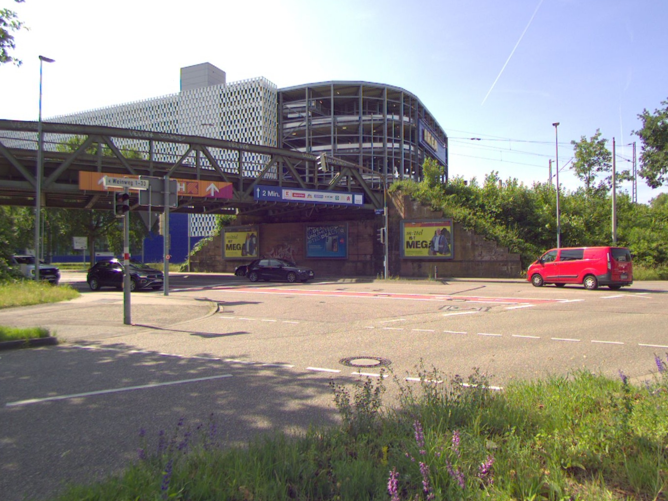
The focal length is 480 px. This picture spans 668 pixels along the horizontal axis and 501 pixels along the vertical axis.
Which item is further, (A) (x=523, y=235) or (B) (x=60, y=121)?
(A) (x=523, y=235)

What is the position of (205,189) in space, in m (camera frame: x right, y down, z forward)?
(-8.22, -3.76, 30.14)

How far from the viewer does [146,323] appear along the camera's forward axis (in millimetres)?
11087

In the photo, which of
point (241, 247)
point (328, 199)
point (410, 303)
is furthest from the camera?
point (241, 247)

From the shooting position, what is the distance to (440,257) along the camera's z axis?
35.2 metres

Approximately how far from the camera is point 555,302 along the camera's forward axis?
50.6 feet

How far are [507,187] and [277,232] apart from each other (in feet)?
61.5

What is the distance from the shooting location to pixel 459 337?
8886mm

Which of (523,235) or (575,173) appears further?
(575,173)

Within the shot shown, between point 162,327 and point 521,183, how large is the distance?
32910 millimetres

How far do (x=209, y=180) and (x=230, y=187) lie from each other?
166cm

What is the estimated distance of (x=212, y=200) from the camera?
3510 cm

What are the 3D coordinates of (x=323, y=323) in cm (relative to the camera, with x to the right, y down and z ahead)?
(-25, 161, 1090)

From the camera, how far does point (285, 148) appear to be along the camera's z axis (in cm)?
3360

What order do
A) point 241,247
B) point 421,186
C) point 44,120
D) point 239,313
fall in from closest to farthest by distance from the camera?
point 239,313, point 44,120, point 421,186, point 241,247

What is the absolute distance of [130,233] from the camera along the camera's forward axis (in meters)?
62.8

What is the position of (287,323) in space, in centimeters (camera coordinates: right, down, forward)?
(-110, 164, 1120)

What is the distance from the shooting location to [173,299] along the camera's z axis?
1537cm

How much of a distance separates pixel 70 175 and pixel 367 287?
62.0 ft

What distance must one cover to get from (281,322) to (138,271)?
14.2 meters

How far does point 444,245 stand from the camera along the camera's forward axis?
34.9 metres

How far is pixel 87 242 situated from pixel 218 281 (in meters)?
45.9
